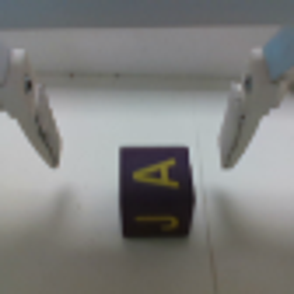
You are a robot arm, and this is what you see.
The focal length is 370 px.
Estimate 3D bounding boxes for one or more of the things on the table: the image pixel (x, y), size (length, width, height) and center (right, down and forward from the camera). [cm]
1. dark purple letter block: [155, 183]; [3.5, 3.5, 3.4]; [0.4, 2.5, 19.1] cm

